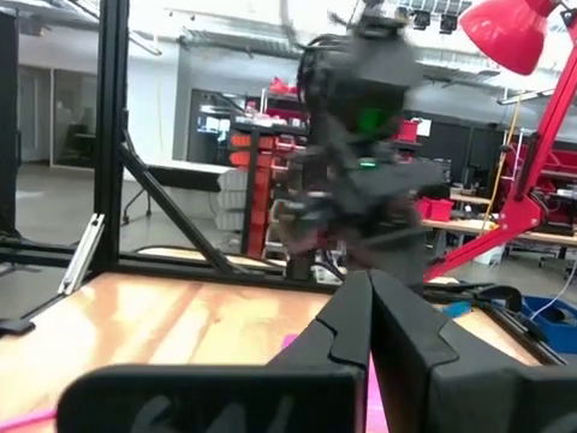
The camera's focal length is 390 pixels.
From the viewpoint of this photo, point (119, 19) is 2 ft away.
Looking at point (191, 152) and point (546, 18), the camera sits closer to point (546, 18).
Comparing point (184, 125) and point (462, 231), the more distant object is point (184, 125).
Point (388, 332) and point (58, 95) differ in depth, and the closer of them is point (388, 332).
